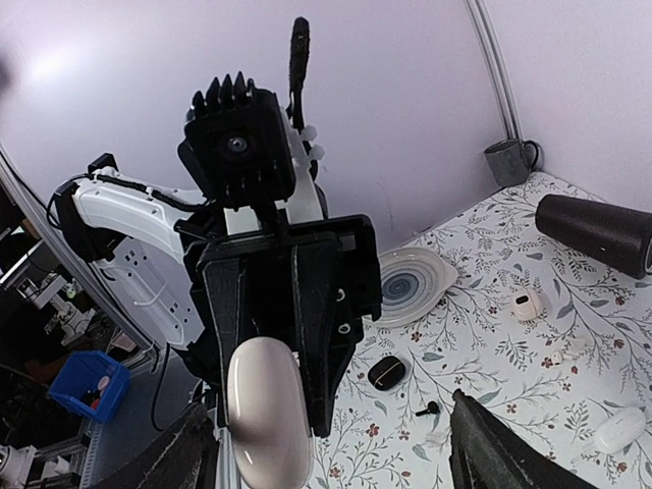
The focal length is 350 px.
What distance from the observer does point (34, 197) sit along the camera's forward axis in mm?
553

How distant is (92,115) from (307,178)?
1.971 ft

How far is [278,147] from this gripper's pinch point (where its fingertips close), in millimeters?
98

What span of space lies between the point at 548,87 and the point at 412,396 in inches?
23.81

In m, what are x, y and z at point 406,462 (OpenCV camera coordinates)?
(0.097, 0.269, 0.360)

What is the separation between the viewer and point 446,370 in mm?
442

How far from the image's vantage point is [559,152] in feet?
1.961

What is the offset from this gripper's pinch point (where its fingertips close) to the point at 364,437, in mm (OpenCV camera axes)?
(48, 209, 320)

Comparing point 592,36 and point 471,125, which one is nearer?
point 592,36

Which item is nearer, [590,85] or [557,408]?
[557,408]

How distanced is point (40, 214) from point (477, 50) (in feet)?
3.285

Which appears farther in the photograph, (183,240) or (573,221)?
(573,221)

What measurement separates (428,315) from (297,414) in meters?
0.479

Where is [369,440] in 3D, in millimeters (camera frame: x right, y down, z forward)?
(55, 262, 406)

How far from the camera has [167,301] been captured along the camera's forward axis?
0.477 meters

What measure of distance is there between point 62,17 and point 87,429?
934mm

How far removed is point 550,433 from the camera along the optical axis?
300mm

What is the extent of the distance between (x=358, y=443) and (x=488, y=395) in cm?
18.2

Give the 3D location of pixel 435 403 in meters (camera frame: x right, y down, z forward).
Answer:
(0.140, 0.209, 0.403)

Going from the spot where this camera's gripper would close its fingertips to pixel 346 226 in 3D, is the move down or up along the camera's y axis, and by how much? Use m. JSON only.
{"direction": "up", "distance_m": 0.060}

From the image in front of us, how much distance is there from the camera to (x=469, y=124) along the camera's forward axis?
699 mm

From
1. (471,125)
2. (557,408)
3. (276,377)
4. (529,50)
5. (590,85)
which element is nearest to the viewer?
(276,377)

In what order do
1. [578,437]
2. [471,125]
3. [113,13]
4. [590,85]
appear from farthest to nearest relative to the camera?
[471,125] → [113,13] → [590,85] → [578,437]

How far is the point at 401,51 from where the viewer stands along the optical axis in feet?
1.970

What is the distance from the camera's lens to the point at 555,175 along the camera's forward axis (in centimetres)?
65.0

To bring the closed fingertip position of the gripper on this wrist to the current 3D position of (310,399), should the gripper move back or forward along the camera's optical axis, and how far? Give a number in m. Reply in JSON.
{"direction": "forward", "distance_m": 0.019}

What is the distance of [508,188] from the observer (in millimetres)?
697
